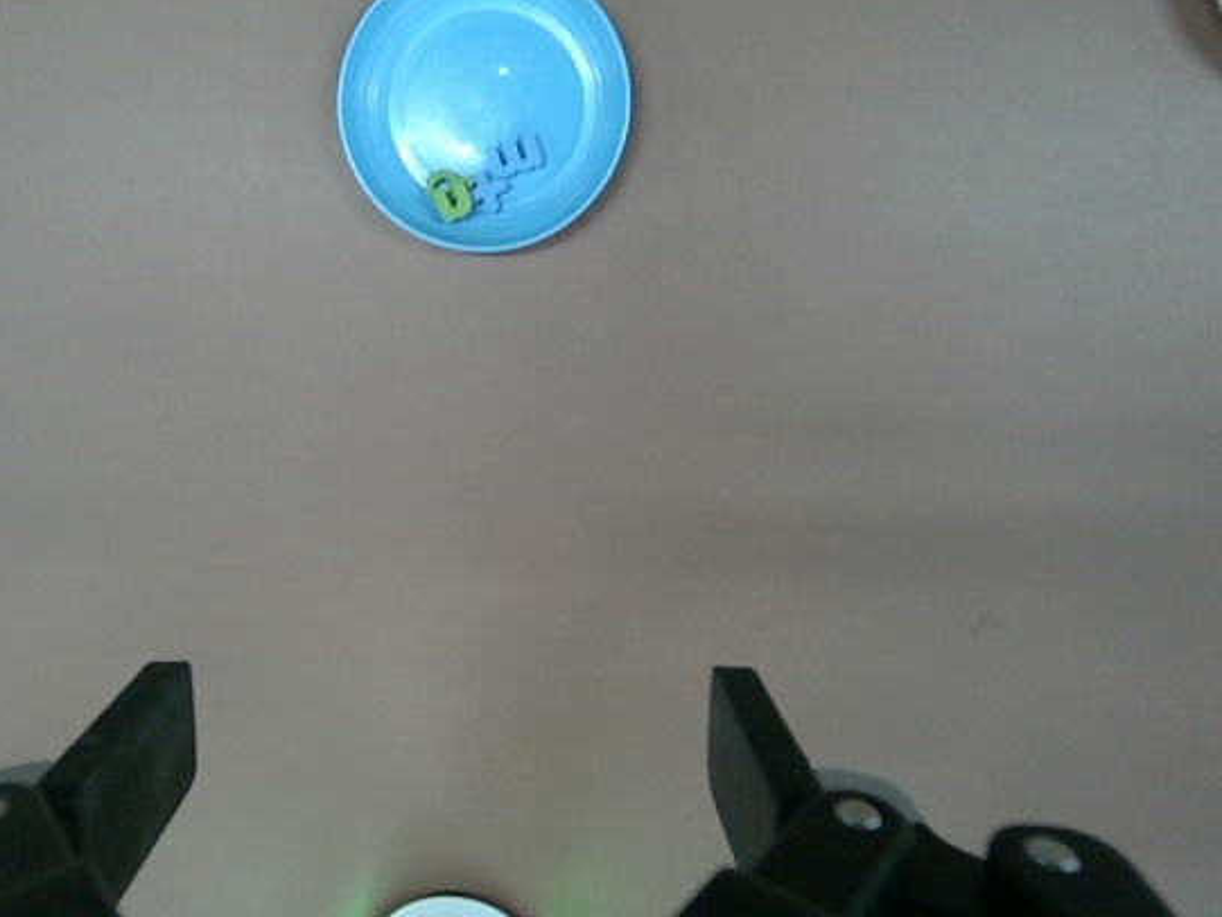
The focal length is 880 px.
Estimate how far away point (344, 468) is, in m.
0.656
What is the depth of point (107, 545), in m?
0.678
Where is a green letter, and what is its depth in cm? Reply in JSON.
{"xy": [450, 190], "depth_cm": 61.0}
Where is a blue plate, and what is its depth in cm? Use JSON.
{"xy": [455, 59], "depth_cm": 60.8}
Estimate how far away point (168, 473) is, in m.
0.667
